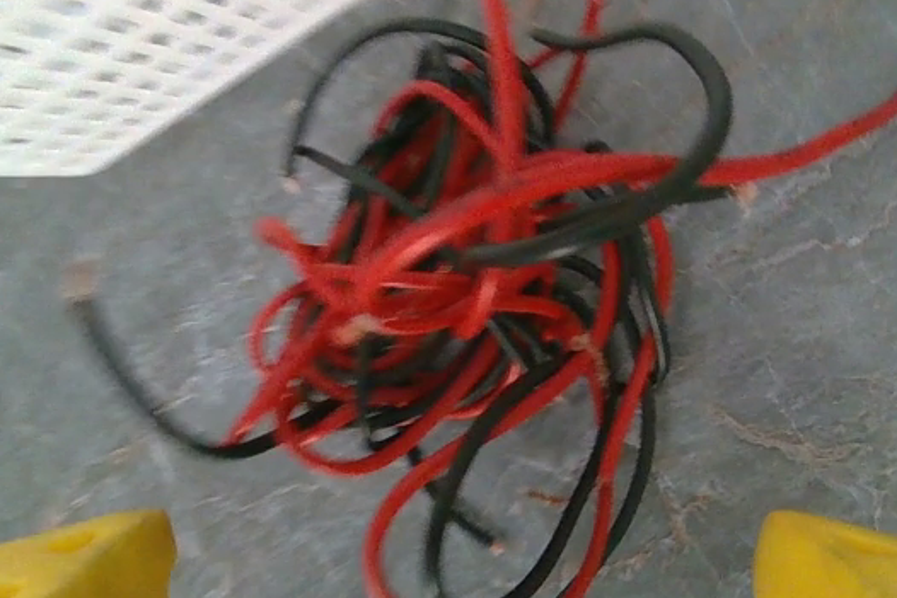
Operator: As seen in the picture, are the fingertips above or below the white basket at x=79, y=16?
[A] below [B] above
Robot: [A]
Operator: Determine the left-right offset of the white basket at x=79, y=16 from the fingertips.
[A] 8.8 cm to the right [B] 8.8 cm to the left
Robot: [B]
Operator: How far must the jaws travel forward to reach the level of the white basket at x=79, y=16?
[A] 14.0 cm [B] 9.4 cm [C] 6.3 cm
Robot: [B]
